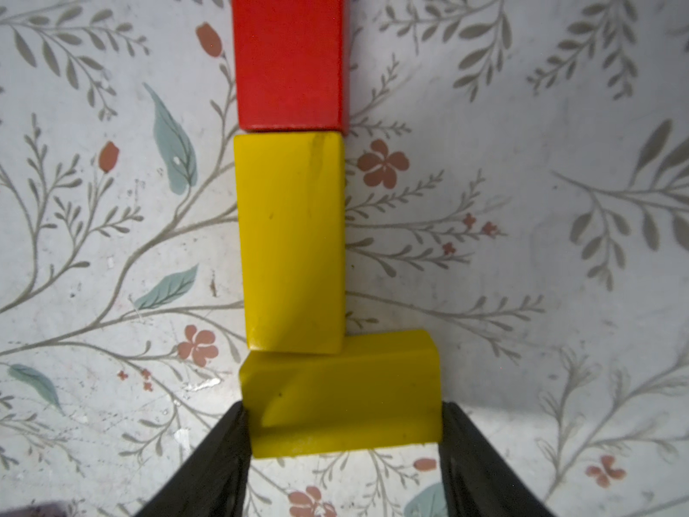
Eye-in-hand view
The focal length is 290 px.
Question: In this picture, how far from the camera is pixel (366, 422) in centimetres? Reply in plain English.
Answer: The range from the camera to pixel (366, 422) is 9.0 cm.

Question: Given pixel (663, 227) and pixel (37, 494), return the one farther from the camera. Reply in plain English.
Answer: Comparing pixel (37, 494) and pixel (663, 227), the more distant object is pixel (37, 494).

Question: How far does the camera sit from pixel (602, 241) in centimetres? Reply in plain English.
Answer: Along the camera's viewing axis, pixel (602, 241) is 8.9 cm out.

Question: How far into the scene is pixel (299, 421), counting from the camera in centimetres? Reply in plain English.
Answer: Relative to the camera, pixel (299, 421) sits at a depth of 9.1 cm.

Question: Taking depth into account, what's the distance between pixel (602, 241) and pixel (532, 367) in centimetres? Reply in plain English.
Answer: The straight-line distance between pixel (602, 241) and pixel (532, 367) is 4.4 cm.

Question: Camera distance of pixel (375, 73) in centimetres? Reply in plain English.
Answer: Pixel (375, 73) lies at roughly 8.6 cm from the camera.

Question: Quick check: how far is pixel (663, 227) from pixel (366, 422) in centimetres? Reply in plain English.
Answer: A straight line from pixel (663, 227) to pixel (366, 422) would be 10.6 cm long.

